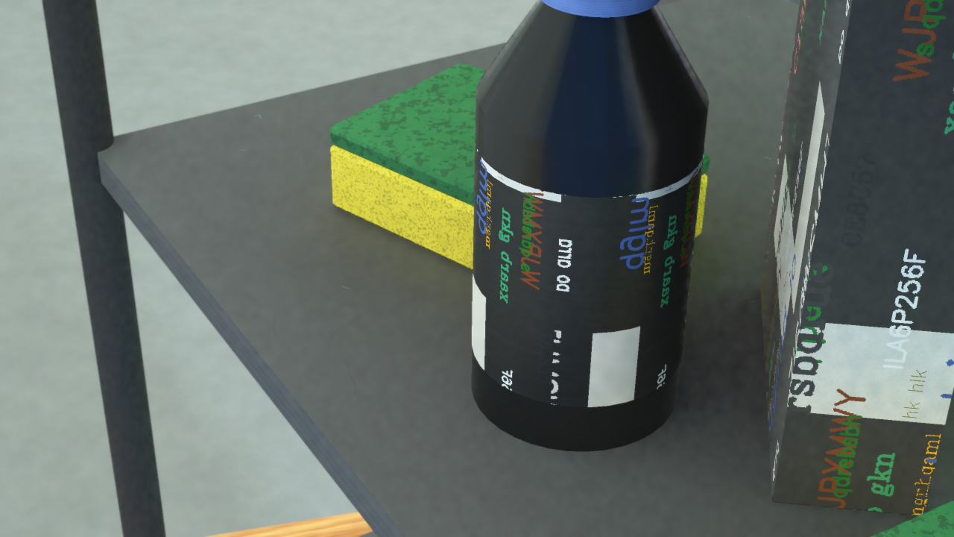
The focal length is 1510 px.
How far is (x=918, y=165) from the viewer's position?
0.33 m

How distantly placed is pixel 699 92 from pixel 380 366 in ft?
0.41

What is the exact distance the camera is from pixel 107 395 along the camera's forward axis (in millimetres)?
594

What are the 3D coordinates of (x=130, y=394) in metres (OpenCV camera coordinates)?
(-0.136, 0.049, 0.594)

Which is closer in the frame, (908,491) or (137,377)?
(908,491)

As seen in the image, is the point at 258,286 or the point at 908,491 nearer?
the point at 908,491

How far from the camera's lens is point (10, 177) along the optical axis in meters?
2.44

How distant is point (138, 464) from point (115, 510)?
1.22 metres

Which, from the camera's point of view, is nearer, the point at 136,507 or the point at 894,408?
the point at 894,408

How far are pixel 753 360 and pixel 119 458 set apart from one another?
0.948ft

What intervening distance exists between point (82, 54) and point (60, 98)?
0.02 metres

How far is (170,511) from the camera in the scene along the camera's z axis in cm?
177.9

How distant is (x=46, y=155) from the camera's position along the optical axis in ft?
8.21

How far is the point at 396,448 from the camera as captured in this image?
0.40m

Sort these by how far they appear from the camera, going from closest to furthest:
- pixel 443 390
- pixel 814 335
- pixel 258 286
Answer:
pixel 814 335 < pixel 443 390 < pixel 258 286

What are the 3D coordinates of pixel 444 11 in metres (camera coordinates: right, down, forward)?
(-0.065, -0.516, 3.028)

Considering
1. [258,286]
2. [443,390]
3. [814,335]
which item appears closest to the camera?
[814,335]

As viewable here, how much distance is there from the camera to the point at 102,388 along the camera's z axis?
1.951 ft

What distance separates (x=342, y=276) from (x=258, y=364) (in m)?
0.05

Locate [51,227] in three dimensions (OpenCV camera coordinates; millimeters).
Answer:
(-651, -62, 2311)

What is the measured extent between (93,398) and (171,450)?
15.6 centimetres

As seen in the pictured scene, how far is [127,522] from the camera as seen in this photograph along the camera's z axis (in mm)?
630

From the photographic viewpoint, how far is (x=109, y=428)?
60.5cm
